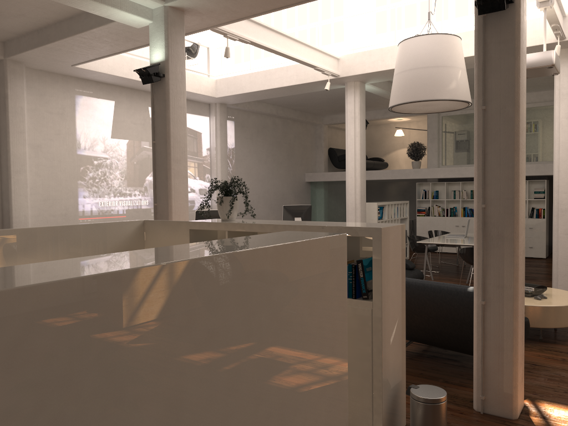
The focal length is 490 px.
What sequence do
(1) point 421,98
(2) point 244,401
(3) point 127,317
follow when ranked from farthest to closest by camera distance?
(1) point 421,98
(2) point 244,401
(3) point 127,317

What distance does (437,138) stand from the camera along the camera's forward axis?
58.1 ft

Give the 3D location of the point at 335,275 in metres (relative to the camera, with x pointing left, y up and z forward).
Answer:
(-0.36, -0.44, 3.50)

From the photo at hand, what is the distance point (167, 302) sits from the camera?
2.22 m

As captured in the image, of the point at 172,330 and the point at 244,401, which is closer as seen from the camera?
the point at 172,330

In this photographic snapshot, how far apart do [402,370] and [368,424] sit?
0.61 m

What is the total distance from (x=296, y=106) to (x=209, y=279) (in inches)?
629

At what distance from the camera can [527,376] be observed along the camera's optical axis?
584 cm

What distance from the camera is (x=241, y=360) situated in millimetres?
2654

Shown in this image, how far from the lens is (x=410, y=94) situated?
26.2 feet

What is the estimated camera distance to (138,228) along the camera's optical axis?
229 inches

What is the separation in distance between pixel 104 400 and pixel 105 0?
6.24 m

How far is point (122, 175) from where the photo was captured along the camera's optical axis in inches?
501

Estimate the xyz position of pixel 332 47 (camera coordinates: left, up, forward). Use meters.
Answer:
(-1.30, 4.44, 13.22)

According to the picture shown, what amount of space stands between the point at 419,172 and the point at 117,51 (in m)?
11.2

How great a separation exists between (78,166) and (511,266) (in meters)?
10.1

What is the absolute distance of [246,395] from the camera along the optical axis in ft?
8.82

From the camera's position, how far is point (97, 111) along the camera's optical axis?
12.1m

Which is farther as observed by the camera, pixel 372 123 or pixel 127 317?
pixel 372 123

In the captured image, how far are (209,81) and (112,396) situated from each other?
42.2 ft

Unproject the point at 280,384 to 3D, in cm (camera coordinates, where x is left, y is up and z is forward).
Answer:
(2, -103, 296)

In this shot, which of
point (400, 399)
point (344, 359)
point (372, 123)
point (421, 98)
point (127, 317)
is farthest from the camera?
point (372, 123)

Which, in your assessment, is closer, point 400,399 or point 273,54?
point 400,399
